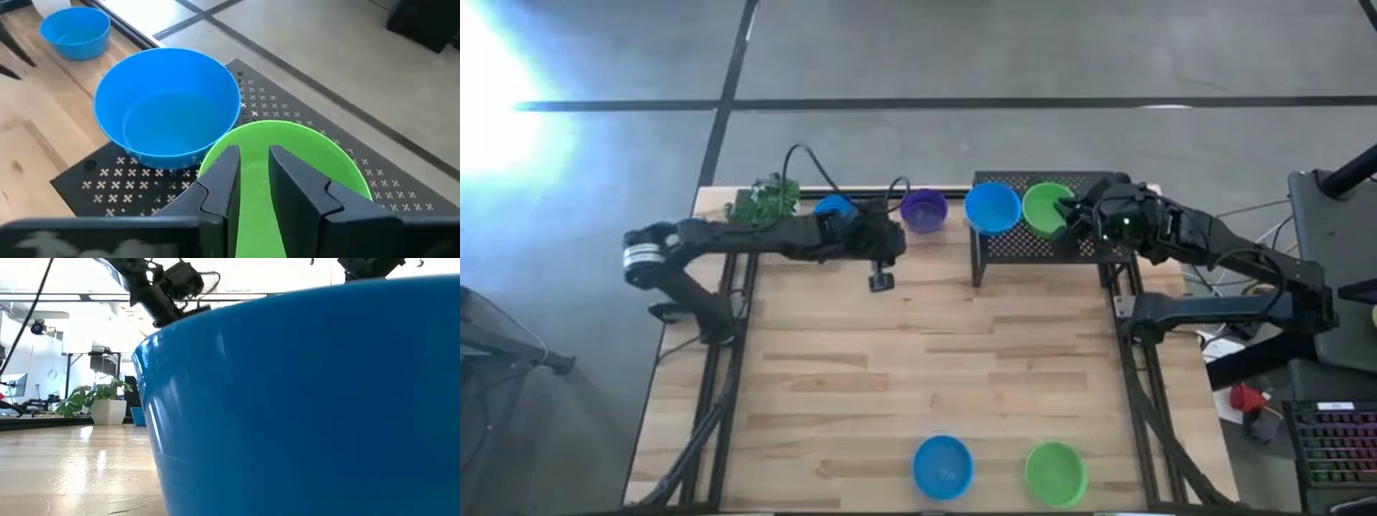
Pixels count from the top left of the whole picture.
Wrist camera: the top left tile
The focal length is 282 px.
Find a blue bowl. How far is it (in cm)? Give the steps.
Location: (170, 105)
Edges: (123, 147), (210, 57)
Span in pixels = √((210 − 123)² + (147 − 57)²) = 125 px
Real span ≈ 11.3 cm
Depth = focal length × real span ÷ span in pixels = 282 × 11.3 ÷ 125 = 25.5 cm
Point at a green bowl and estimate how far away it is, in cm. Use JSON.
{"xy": [255, 188], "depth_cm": 23.2}
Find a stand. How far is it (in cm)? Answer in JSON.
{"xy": [390, 178], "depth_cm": 26.2}
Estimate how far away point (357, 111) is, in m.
1.716
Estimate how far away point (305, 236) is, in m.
0.073
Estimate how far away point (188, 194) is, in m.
0.068
